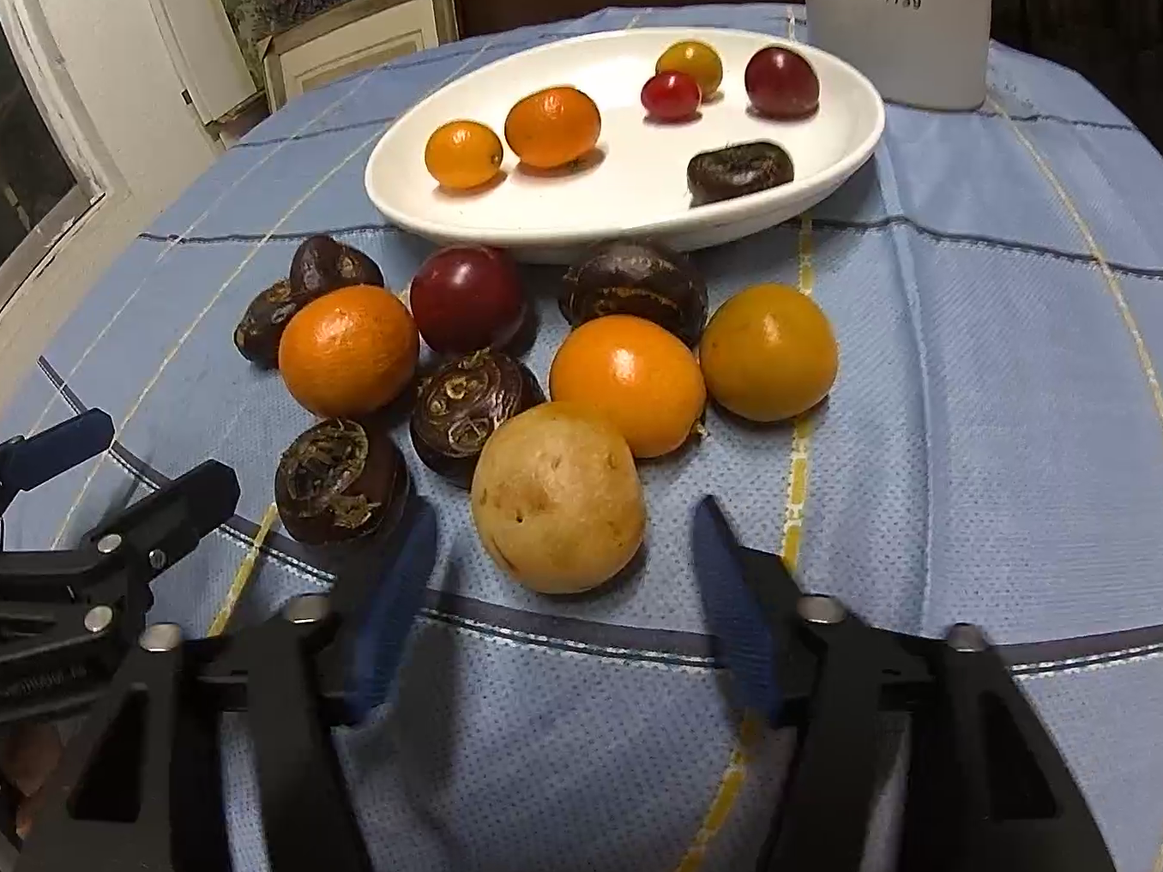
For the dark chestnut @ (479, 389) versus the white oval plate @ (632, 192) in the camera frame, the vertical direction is down.
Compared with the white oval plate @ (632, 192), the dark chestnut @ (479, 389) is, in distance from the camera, closer.
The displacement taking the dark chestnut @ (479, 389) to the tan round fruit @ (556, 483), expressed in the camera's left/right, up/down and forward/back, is 0.021m to the right, 0.017m down and 0.040m back.
